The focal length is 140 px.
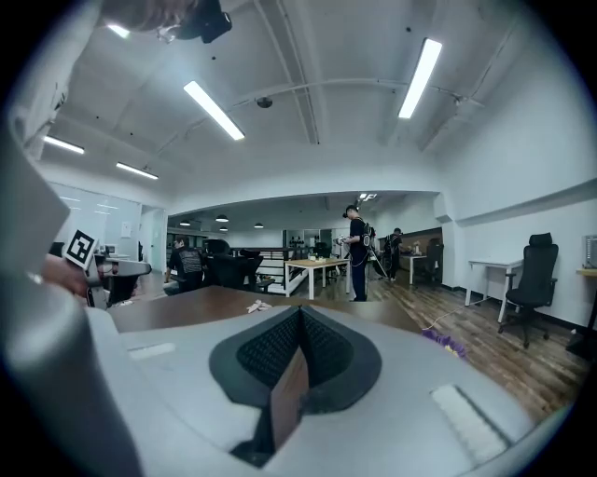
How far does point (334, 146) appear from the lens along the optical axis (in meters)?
2.706

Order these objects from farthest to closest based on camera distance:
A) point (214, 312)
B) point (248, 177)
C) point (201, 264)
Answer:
point (248, 177), point (201, 264), point (214, 312)

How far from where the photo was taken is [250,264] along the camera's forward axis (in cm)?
209.1

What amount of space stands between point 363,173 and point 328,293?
2.582m

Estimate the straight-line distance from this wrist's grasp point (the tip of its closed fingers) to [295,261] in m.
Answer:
2.692

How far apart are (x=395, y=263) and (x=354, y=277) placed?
231.4 centimetres

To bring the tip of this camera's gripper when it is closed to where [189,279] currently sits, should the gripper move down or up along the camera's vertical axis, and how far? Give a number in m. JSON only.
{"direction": "down", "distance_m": 0.518}

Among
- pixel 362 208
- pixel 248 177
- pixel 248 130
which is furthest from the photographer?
pixel 362 208

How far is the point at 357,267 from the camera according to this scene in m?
2.056

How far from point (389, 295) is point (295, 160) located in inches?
136.26

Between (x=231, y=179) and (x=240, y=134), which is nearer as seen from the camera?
(x=240, y=134)

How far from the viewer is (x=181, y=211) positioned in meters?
3.645

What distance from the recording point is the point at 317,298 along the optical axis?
8.440 ft

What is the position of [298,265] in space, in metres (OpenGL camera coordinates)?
(-0.023, -0.502, -2.323)

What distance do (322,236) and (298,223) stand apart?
894 millimetres

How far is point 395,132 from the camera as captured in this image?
198.9 centimetres

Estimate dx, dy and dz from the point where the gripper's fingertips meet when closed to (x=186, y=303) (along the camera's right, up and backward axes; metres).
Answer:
(-0.592, -0.305, -0.466)

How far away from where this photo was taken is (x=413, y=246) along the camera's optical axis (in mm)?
3360

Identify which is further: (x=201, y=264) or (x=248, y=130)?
(x=248, y=130)

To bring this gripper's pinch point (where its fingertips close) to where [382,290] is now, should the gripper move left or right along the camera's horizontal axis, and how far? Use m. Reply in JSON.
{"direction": "right", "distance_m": 1.851}

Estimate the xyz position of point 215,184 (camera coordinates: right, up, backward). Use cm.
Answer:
(-228.1, 136.6, -334.1)

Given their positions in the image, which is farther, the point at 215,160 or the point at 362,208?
the point at 362,208

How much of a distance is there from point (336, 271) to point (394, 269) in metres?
1.780

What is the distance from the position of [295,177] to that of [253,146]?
4.867 feet

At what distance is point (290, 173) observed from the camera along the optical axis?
9.528 ft

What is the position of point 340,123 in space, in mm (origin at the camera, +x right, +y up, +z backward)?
(780, 2205, -2272)

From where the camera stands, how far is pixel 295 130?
8.430 feet
